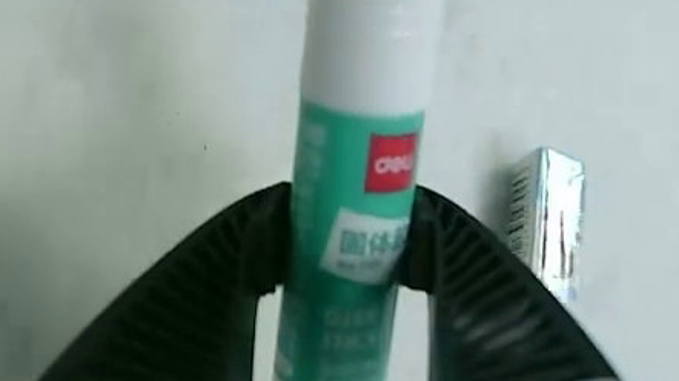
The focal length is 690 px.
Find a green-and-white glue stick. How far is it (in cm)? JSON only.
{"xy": [355, 198], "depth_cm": 11.5}
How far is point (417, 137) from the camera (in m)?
0.119
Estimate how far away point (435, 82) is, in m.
0.204
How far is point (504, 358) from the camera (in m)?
0.091
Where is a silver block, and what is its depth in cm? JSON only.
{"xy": [547, 217], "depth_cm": 18.4}
